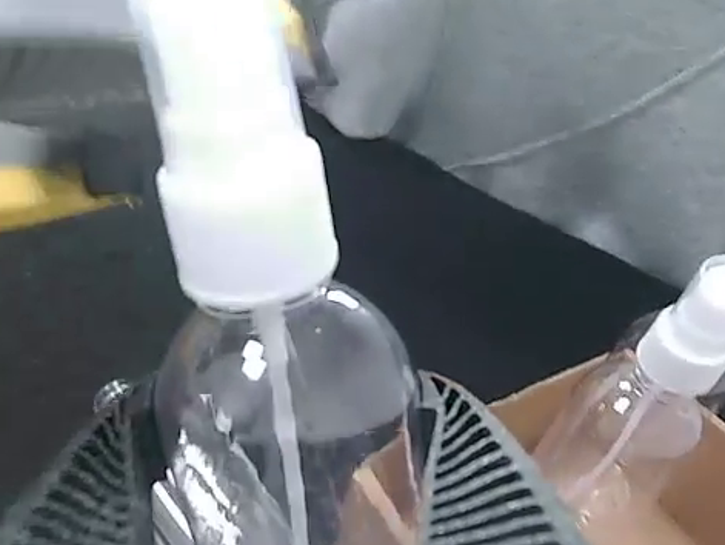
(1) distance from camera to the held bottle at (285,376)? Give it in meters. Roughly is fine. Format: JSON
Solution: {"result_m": 0.10}
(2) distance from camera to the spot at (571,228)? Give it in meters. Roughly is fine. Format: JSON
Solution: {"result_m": 0.46}
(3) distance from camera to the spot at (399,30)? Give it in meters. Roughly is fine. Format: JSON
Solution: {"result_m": 0.43}
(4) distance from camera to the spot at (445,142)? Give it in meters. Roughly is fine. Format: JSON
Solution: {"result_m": 0.49}
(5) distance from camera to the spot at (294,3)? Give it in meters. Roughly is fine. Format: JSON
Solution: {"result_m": 0.48}
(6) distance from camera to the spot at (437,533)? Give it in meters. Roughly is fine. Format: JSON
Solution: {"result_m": 0.09}
